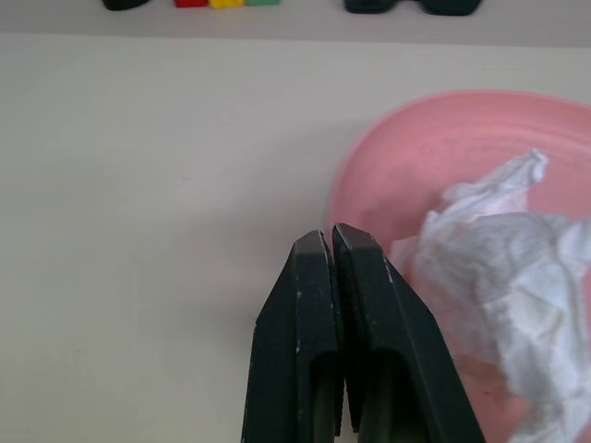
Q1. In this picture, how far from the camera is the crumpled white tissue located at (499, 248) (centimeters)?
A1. 10.0 centimeters

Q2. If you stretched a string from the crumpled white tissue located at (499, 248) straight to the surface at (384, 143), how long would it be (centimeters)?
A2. 8.9 centimeters

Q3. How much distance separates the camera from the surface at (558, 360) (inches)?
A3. 3.1 inches

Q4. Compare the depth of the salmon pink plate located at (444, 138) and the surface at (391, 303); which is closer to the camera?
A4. the surface at (391, 303)

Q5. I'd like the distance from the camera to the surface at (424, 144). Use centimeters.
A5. 17.9 centimeters

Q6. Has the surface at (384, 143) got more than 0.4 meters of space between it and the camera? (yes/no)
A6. no

